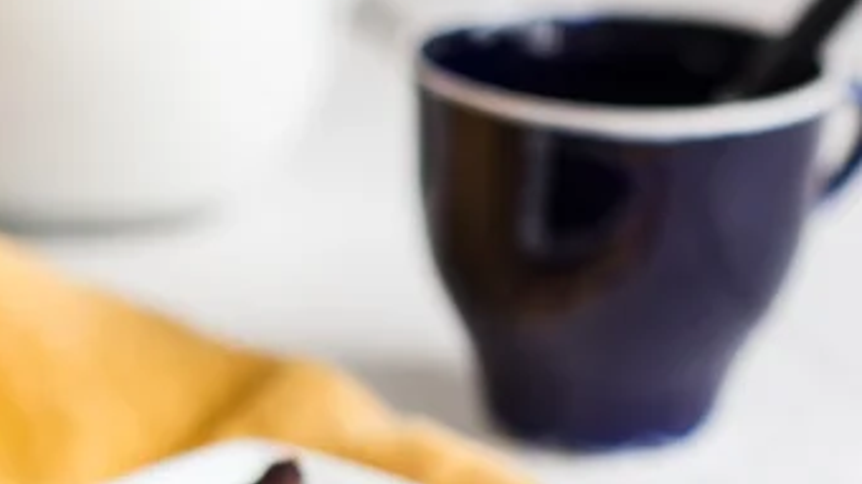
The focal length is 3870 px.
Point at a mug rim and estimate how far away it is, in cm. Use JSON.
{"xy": [614, 115], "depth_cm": 69.3}
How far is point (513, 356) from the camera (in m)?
0.725
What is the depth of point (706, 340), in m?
0.718
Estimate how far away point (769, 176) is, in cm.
70.8
